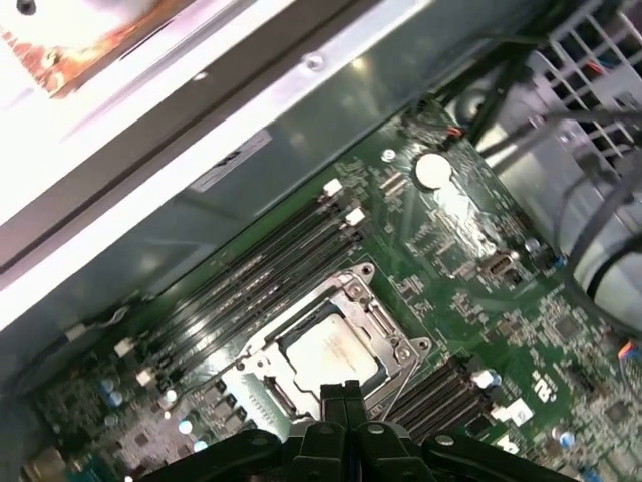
farther target (pixel (46,237), the green board seen at (483,261)) - the green board seen at (483,261)
camera range to pixel (514,74) - 24.4 centimetres
farther target (pixel (95,329), pixel (49,190)) - pixel (95,329)
depth to pixel (520,48) - 24.0 centimetres
